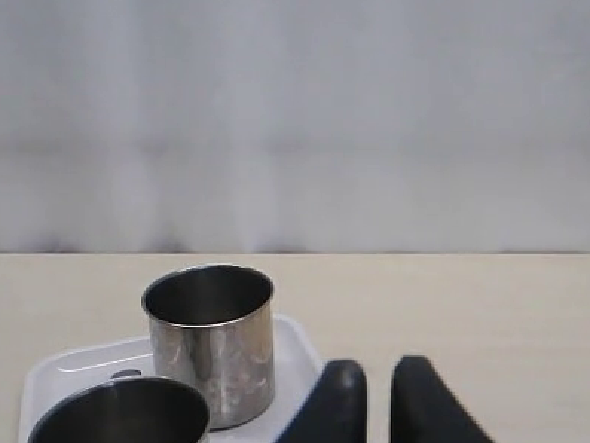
Question: In this picture, how far from the camera is the spot at (80, 40) (centimeters)? Digits only.
Answer: 64.7

Question: Give the 3D distance separating the spot at (513, 220) and the spot at (238, 327). I need it in centimeters. Digits only.
Answer: 35.6

Question: Please tell me the depth of the spot at (513, 220) as seen from the camera. I need it in centimeters. Digits only.
Answer: 69.4

Question: Where along the depth axis is the spot at (238, 327), counting from the camera (centimeters)? Digits only.
Answer: 44.3

Question: distance from camera to the spot at (338, 323) (centimeters)? Digits only.
Answer: 59.2

Question: How far away from the viewer does the spot at (430, 431) sit (centimeters)? Digits only.
Answer: 8.8

Question: Tell me the distance between the camera and the spot at (485, 103). I need it in centimeters. Digits only.
Answer: 64.5

Question: Depth estimate for the spot at (341, 189), please. I need it in centimeters. Digits only.
Answer: 69.1

